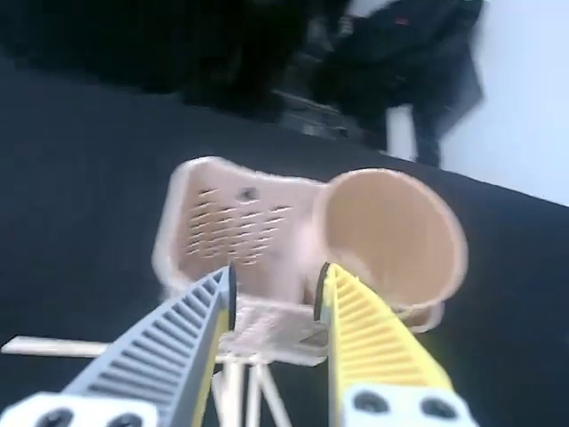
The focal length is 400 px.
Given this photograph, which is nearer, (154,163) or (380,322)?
(380,322)

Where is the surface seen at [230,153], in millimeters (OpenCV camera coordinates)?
(-46, -58, 425)

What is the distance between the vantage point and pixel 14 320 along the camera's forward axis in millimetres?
304

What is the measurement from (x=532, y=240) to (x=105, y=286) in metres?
0.470

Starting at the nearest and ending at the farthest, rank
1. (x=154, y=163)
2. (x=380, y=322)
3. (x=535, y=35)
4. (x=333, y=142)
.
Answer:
(x=380, y=322) → (x=154, y=163) → (x=333, y=142) → (x=535, y=35)

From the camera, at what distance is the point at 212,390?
12.52 inches

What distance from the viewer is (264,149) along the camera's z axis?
43.9 cm

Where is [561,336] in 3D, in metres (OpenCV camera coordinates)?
(0.306, 0.137, 0.429)

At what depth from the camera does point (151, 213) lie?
371mm

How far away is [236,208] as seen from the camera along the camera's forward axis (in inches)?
10.59

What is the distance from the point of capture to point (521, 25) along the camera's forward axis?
34.42 inches

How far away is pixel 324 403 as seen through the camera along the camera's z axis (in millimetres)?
336

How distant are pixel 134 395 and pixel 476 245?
455 millimetres

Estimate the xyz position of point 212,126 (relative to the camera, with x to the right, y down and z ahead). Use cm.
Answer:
(-6.6, -8.8, 43.5)

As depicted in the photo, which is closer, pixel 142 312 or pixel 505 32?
pixel 142 312

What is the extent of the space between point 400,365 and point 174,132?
37.6 centimetres

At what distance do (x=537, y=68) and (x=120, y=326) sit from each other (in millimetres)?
898

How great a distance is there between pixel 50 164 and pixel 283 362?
0.272 m

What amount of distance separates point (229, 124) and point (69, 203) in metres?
0.179

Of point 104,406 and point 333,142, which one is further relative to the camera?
point 333,142

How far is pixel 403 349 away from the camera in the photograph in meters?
0.090

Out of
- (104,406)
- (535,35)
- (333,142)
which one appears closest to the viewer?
(104,406)

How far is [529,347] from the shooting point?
0.413 m
